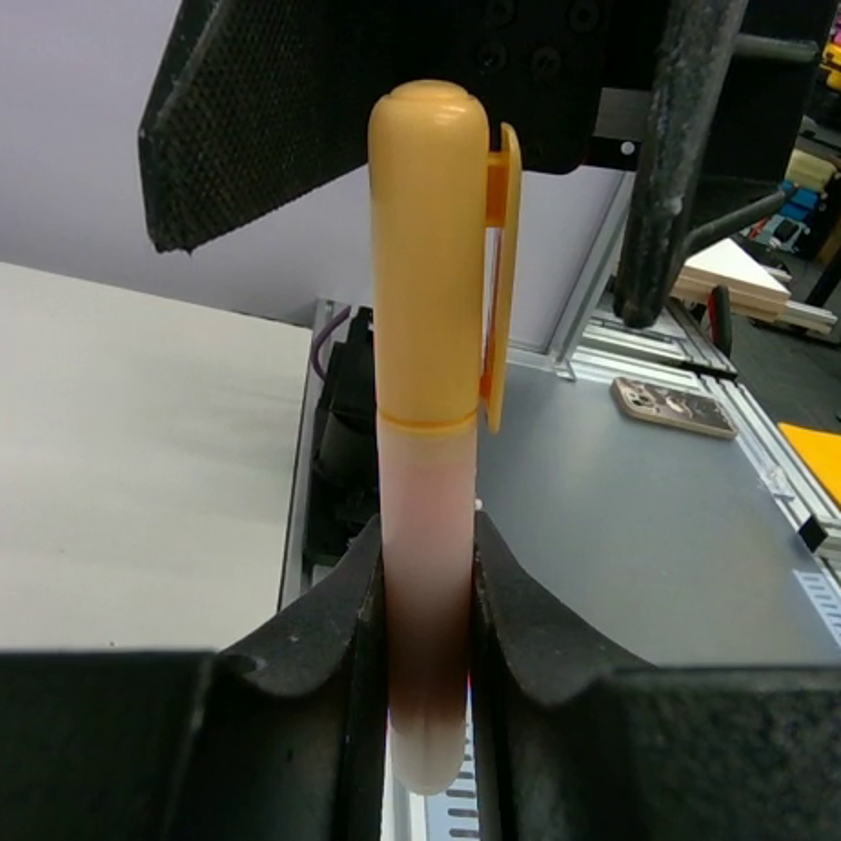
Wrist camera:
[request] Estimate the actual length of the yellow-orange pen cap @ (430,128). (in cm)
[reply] Around 4.0 cm.
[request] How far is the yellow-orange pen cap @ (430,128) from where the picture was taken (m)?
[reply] Around 0.077 m.
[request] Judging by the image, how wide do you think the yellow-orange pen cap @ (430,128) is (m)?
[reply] Around 0.013 m.
